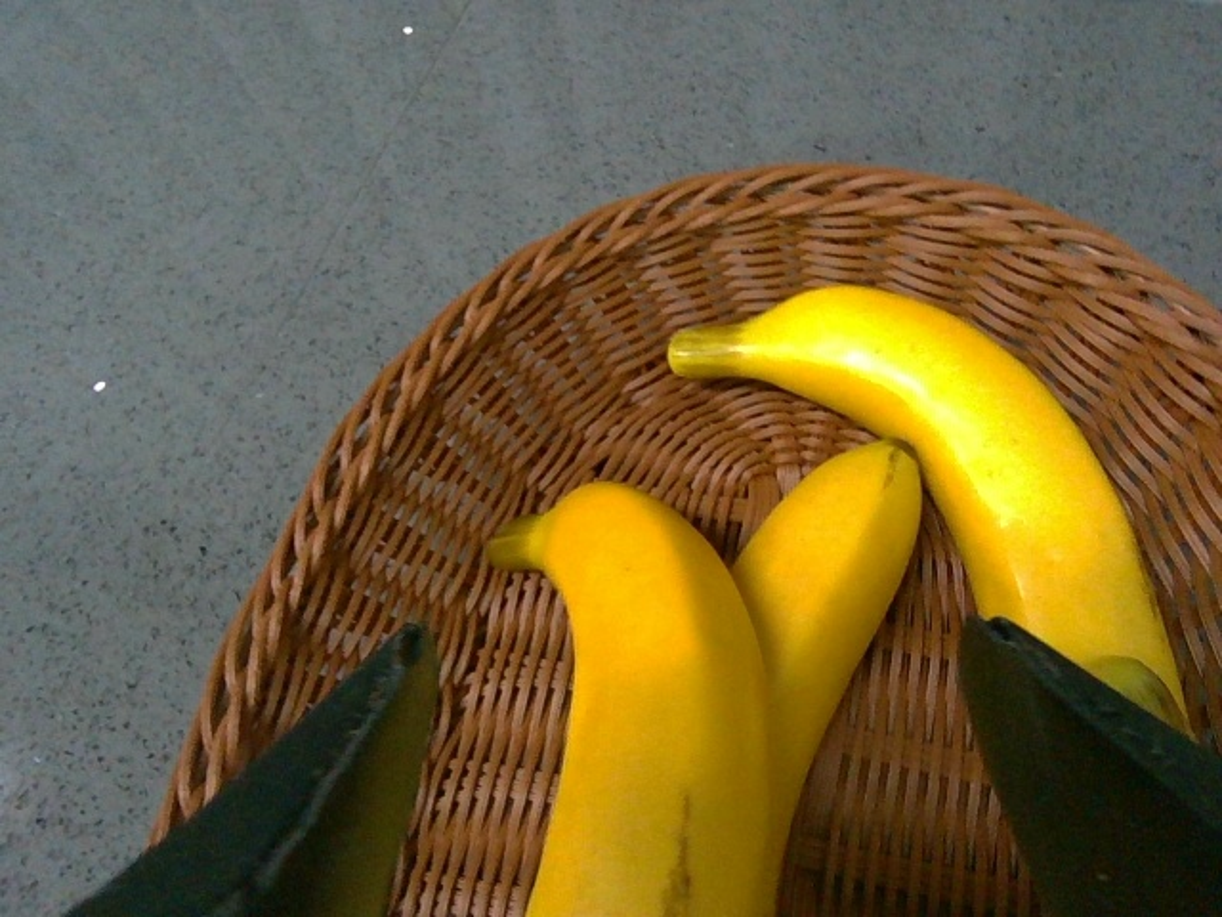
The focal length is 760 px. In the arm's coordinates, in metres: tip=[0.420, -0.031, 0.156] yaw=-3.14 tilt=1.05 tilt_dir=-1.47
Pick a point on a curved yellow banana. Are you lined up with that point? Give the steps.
Curved yellow banana: at (659, 810)
Going straight down, the gripper lands at: (695, 728)
Offset right in the image ≈ -0.007 m
Offset up in the image ≈ -0.016 m
Image right, in the arm's axes = (cos(yaw), sin(yaw)) = (cos(-3.14), sin(-3.14)) = (-1.000, -0.002)
Image up, in the arm's axes = (-sin(yaw), cos(yaw)) = (0.002, -1.000)
Move = offset right * image right + offset up * image up = -0.007 * (-1.000, -0.002) + (-0.016) * (0.002, -1.000) = (0.007, 0.016) m
New position = tip + move = (0.420, -0.031) + (0.007, 0.016) = (0.427, -0.015) m
Distance to move = sqrt(0.007^2 + 0.016^2) = 0.017 m
Lined up (within 0.02 m)? 0.017 < 0.02, so yes
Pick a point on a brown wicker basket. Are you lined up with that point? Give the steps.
Brown wicker basket: at (537, 390)
Going straight down, the gripper lands at: (695, 728)
Offset right in the image ≈ -0.049 m
Offset up in the image ≈ 0.113 m
Image right, in the arm's axes = (cos(yaw), sin(yaw)) = (cos(-3.14), sin(-3.14)) = (-1.000, -0.002)
Image up, in the arm's axes = (-sin(yaw), cos(yaw)) = (0.002, -1.000)
Move = offset right * image right + offset up * image up = -0.049 * (-1.000, -0.002) + 0.113 * (0.002, -1.000) = (0.049, -0.113) m
New position = tip + move = (0.420, -0.031) + (0.049, -0.113) = (0.469, -0.144) m
Distance to move = sqrt(0.049^2 + (-0.113)^2) = 0.123 m
Lined up (within 0.02 m)? 0.123 >= 0.02, so no
